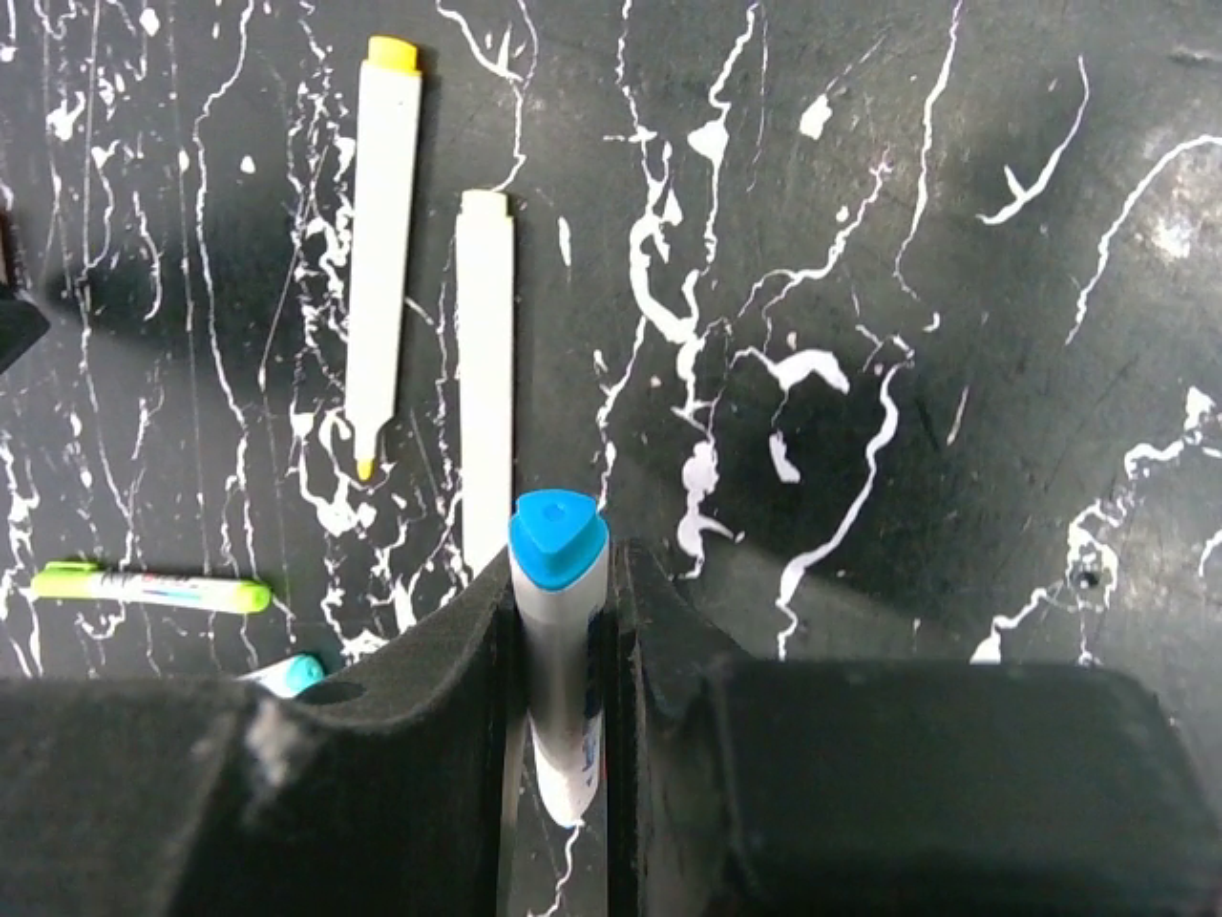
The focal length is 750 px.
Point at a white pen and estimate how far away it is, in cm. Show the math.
Pixel: (388, 106)
Opposite edges: (352, 257), (405, 260)
Apparent span = √((405 − 352)² + (260 − 257)²) = 53 px
Physical span ≈ 1.3 cm
Distance from the camera = focal length × physical span / apparent span = 750 × 1.3 / 53 = 18.4 cm
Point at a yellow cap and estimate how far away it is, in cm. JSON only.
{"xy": [388, 52], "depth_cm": 16.6}
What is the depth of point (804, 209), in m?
0.146
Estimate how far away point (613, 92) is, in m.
0.155
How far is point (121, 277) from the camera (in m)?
0.245
